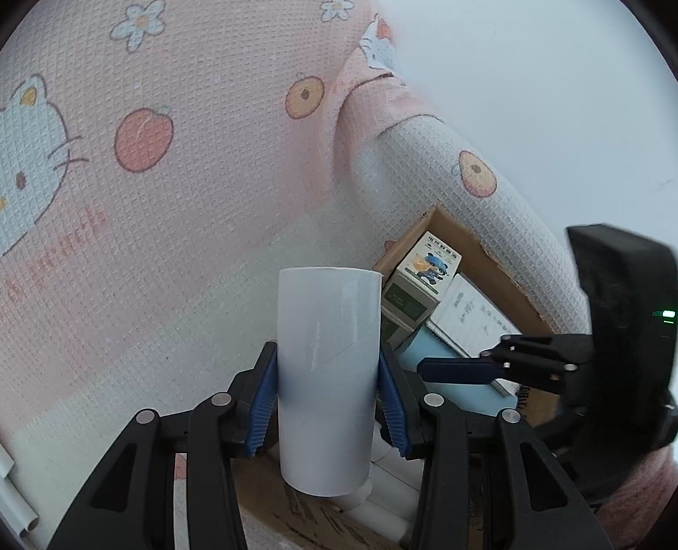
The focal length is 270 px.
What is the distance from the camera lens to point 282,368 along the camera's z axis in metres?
0.103

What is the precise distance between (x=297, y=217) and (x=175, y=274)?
180mm

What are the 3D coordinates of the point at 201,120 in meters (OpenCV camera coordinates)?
(-0.139, -0.160, 0.214)

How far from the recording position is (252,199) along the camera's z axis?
0.308m

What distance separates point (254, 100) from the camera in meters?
0.245

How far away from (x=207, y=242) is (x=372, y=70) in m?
0.295

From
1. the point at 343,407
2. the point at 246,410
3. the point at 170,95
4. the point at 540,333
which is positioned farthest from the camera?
the point at 540,333

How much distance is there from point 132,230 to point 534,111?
535 millimetres

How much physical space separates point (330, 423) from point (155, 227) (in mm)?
252

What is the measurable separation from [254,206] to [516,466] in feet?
1.104

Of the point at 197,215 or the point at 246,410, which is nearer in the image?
the point at 246,410

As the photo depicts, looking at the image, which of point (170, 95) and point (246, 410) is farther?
point (170, 95)

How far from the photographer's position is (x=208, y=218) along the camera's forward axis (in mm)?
272

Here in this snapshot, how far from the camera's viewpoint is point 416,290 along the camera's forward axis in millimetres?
218

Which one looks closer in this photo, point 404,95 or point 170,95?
point 170,95

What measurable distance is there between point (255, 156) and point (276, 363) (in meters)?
0.264

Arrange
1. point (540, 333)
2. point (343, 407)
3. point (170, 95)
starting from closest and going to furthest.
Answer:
point (343, 407)
point (170, 95)
point (540, 333)

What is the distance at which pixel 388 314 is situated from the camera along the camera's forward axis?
24.4cm

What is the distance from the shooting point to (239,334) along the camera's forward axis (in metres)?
0.296

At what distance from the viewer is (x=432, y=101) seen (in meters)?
0.325

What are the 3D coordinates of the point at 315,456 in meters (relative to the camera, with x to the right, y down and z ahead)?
(-0.009, 0.074, 0.091)

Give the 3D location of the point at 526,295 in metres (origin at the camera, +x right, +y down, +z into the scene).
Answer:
(0.211, 0.022, 0.246)

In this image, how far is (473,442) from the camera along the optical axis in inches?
2.49
